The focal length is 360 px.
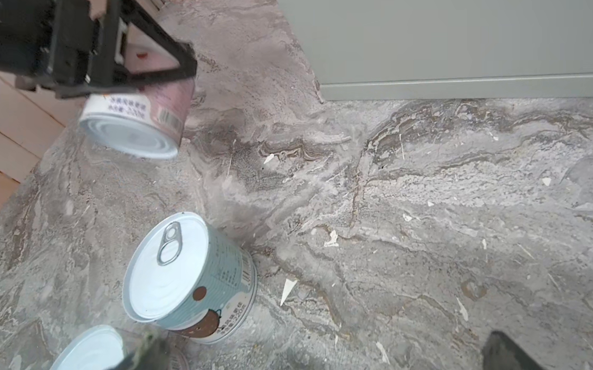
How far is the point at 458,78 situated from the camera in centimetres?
26.6

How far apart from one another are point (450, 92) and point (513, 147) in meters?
0.064

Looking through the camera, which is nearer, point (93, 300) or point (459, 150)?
point (459, 150)

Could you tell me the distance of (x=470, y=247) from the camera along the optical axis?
22.9cm

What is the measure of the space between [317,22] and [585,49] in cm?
18.5

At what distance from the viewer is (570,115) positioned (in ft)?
0.780

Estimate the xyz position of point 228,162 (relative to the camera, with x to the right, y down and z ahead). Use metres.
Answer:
(-0.072, -0.025, 0.390)

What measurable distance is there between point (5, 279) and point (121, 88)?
1.213 ft

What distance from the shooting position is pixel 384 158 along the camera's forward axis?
295 mm

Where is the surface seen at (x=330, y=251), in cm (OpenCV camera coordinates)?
(2.7, 4.7, 27.8)

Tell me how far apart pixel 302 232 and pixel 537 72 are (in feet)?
0.689

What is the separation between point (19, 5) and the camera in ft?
0.723

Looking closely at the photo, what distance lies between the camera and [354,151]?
0.315 meters

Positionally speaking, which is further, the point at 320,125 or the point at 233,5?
the point at 233,5

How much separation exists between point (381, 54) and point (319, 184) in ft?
0.384

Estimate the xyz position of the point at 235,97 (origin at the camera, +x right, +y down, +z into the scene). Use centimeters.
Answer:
(-7.7, -10.6, 45.0)

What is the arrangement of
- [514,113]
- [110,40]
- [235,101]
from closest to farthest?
1. [110,40]
2. [514,113]
3. [235,101]

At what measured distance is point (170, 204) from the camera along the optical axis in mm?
400

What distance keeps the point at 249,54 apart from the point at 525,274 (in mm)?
415

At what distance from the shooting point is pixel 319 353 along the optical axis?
244mm

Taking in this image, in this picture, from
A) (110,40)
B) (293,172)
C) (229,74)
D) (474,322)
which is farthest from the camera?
(229,74)

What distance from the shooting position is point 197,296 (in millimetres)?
245
